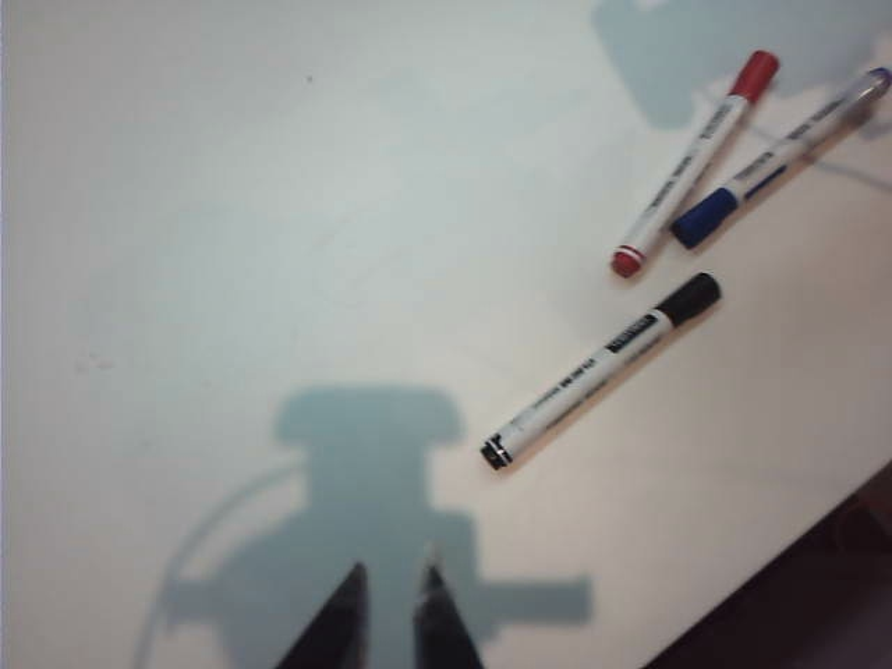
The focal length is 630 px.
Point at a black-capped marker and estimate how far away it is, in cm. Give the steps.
Pixel: (698, 293)
Endpoints: (486, 459), (714, 280)
Size in the image = √((714 − 486)² + (459 − 280)²) = 290 px
Real size ≈ 14.4 cm
Distance from the camera = focal length × real size / size in the image = 630 × 14.4 / 290 = 31.3 cm
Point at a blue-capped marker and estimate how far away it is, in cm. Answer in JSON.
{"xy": [698, 223], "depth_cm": 32.2}
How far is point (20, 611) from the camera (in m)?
0.306
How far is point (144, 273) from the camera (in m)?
0.340
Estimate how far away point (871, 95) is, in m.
0.333
